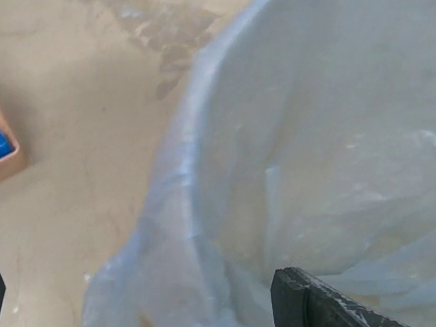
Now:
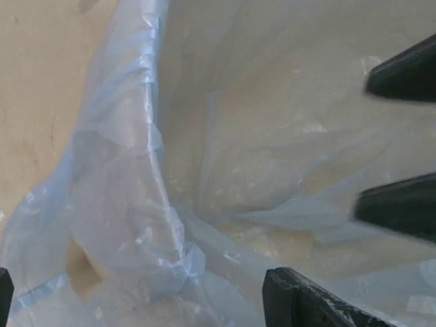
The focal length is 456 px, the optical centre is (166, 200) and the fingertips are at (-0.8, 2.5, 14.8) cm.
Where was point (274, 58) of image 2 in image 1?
[327, 135]
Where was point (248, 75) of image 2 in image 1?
[304, 151]
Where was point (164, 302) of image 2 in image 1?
out of view
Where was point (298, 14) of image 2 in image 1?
[345, 98]
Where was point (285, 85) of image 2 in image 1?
[340, 158]
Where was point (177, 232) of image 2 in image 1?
[210, 304]
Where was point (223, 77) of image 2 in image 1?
[281, 154]
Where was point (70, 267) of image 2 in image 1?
out of view
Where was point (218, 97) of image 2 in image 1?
[277, 172]
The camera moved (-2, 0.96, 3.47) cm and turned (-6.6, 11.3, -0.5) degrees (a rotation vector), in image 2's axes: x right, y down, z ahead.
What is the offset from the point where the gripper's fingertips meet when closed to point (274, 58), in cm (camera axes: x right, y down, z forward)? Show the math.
Same point in image 1: (327, 135)
Lens distortion: small
With the camera's turn undone = (327, 135) rotated by (6.6, -11.3, 0.5) degrees = (234, 86)
Disparity in x = 234 - 274 = -40 px
Pixels from centre = 234 - 166 = 68 px
Depth = (focal length × move right - pixels from centre × move ahead) / disparity = (456 × (-2) - 68 × 3.47) / (-40) = (-912 - 235.96) / (-40) = -1147.96 / (-40) = 28.7 cm
Right of the camera = (x - centre x) × depth / focal length = (274 - 166) × 28.7 / 456 = 6.8 cm
Down from the camera = (y - centre y) × depth / focal length = (58 - 200) × 28.7 / 456 = -8.9 cm
Offset = (right, down, depth) - fingertips = (6.8, -8.9, 28.7) - (-0.8, 2.5, 14.8) = (7.6, -11.4, 13.9) cm
If I closed now, would that point be between the fingertips? no
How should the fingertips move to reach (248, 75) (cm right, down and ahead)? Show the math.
Same point in image 1: (304, 151)
Lens distortion: small
With the camera's turn undone = (304, 151) rotated by (6.6, -11.3, 0.5) degrees = (212, 101)
Disparity in x = 212 - 248 = -36 px
Pixels from centre = 212 - 166 = 46 px
Depth = (focal length × move right - pixels from centre × move ahead) / disparity = (456 × (-2) - 46 × 3.47) / (-36) = (-912 - 159.62) / (-36) = -1071.62 / (-36) = 29.8 cm
Right of the camera = (x - centre x) × depth / focal length = (248 - 166) × 29.8 / 456 = 5.4 cm
Down from the camera = (y - centre y) × depth / focal length = (75 - 200) × 29.8 / 456 = -8.2 cm
Offset = (right, down, depth) - fingertips = (5.4, -8.2, 29.8) - (-0.8, 2.5, 14.8) = (6.2, -10.7, 15.0) cm
If I closed now, would that point be between the fingertips? no
